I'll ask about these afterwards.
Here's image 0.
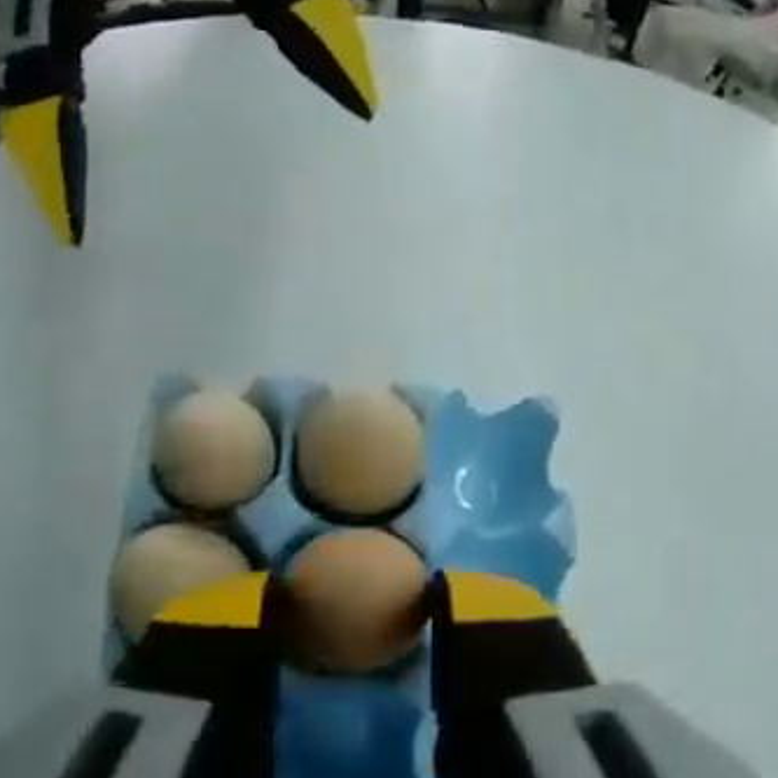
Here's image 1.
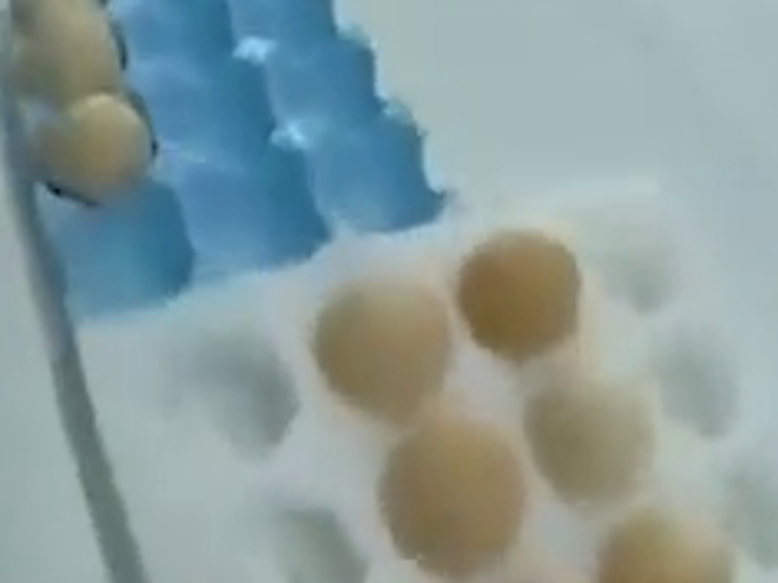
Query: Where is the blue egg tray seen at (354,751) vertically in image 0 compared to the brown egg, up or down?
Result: down
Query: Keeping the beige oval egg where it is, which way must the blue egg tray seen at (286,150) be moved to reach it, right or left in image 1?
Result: right
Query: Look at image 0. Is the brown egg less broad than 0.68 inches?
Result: no
